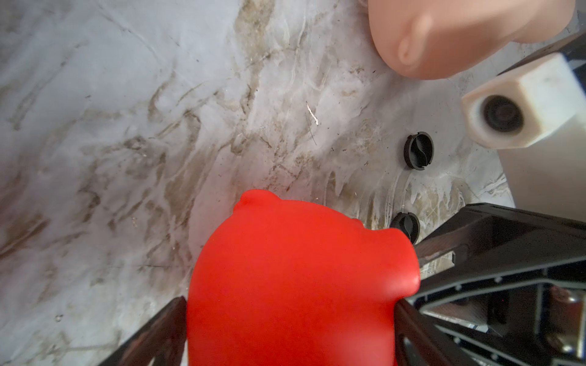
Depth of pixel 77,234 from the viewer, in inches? 4.7 in.
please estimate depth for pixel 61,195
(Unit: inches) 4.5 in.
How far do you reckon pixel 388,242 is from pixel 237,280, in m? 0.063 m.
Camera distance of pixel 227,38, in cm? 14.0 cm.
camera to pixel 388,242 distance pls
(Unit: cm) 8.8 cm.
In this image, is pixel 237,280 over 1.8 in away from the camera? Yes.
